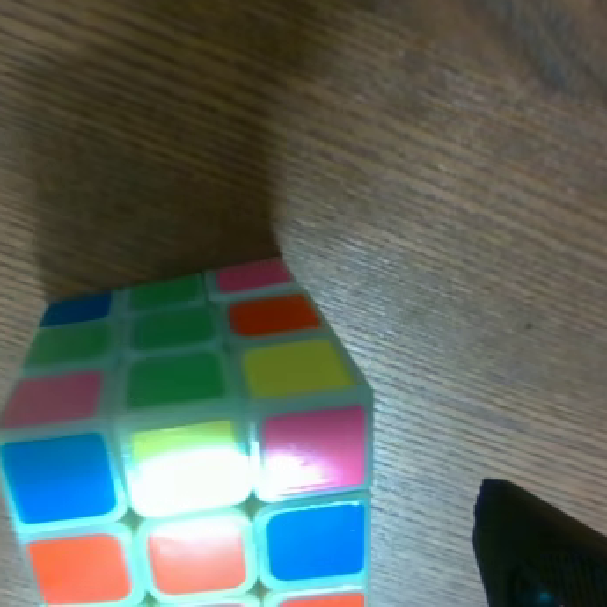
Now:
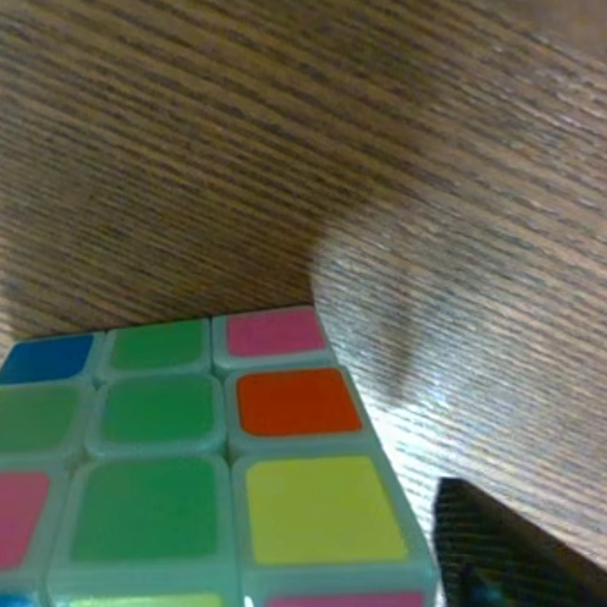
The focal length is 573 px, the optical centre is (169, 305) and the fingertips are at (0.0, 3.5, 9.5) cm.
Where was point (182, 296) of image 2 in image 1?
[179, 257]
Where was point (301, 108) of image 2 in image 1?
[262, 104]
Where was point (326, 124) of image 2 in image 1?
[281, 115]
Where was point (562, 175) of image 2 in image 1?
[458, 144]
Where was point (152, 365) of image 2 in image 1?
[162, 304]
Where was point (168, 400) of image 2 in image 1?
[179, 322]
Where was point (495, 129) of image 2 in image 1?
[405, 113]
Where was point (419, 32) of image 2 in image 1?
[343, 44]
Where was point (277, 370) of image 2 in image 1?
[257, 298]
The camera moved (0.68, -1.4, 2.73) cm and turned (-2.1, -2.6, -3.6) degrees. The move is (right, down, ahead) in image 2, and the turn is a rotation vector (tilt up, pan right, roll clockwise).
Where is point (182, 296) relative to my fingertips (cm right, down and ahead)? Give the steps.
In image 1: (179, 257)
Lens distortion: small
Without the rotation = (179, 257) rotated by (2.1, 2.6, 3.6) degrees = (209, 237)
Shift in y = 237 - 296 = -59 px
Pixels from centre = 237 - 305 = -68 px
Depth = (focal length * move down - pixels from centre * move ahead) / shift = (573 * (-1.4) - (-68) * 2.73) / (-59) = (-802.2 - (-185.64)) / (-59) = -616.56 / (-59) = 10.5 cm
Right of the camera = (x - centre x) * depth / focal length = (182 - 169) * 10.5 / 573 = 0.2 cm
Down from the camera = (y - centre y) * depth / focal length = (296 - 305) * 10.5 / 573 = -0.2 cm
Offset = (right, down, depth) - fingertips = (0.2, -0.2, 10.5) - (0.0, 3.5, 9.5) = (0.2, -3.7, 1.0) cm
Between the fingers? no
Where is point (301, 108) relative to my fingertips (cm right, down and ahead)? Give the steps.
In image 1: (262, 104)
Lens distortion: small
Without the rotation = (262, 104) rotated by (2.1, 2.6, 3.6) degrees = (304, 85)
Shift in y = 85 - 108 = -23 px
Pixels from centre = 85 - 305 = -220 px
Depth = (focal length * move down - pixels from centre * move ahead) / shift = (573 * (-1.4) - (-220) * 2.73) / (-23) = (-802.2 - (-600.6)) / (-23) = -201.6 / (-23) = 8.8 cm
Right of the camera = (x - centre x) * depth / focal length = (301 - 169) * 8.8 / 573 = 2.0 cm
Down from the camera = (y - centre y) * depth / focal length = (108 - 305) * 8.8 / 573 = -3.0 cm
Offset = (right, down, depth) - fingertips = (2.0, -3.0, 8.8) - (0.0, 3.5, 9.5) = (2.0, -6.5, -0.7) cm
Between the fingers? no
